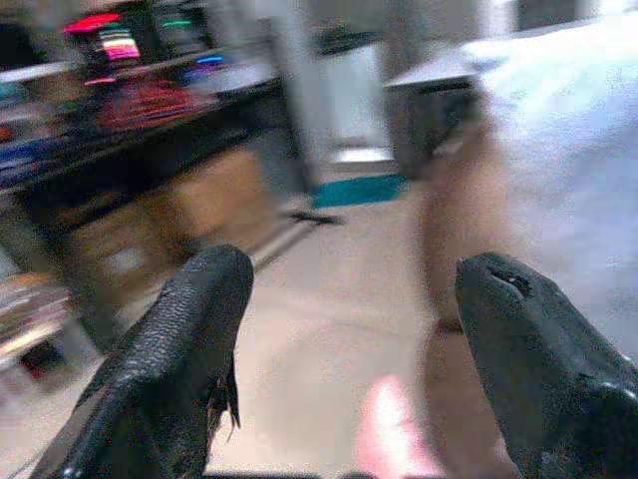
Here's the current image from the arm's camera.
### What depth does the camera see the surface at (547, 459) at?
6.4 cm

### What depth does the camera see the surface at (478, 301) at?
8.6 cm

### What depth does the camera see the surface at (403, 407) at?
65.9 cm

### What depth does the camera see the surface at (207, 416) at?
6.5 cm

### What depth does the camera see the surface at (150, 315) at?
6.7 cm

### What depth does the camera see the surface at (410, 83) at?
96.8 cm

